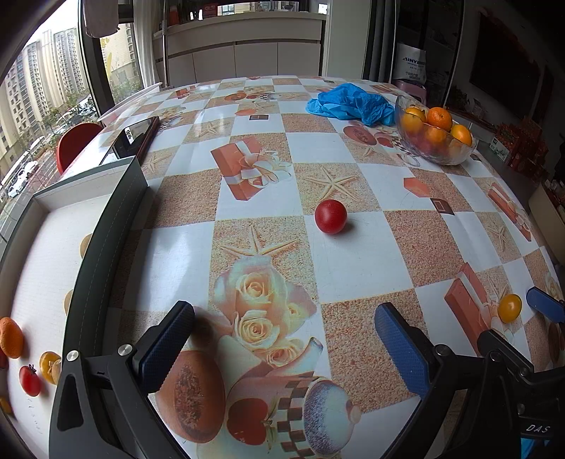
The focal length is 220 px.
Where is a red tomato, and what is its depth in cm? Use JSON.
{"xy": [330, 215], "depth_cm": 13.4}
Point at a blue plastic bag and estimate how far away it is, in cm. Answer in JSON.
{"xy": [346, 101], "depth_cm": 24.9}
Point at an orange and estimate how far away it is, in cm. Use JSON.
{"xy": [438, 117], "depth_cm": 20.3}
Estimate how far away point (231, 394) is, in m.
0.087
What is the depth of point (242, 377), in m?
0.093
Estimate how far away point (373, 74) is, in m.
1.074
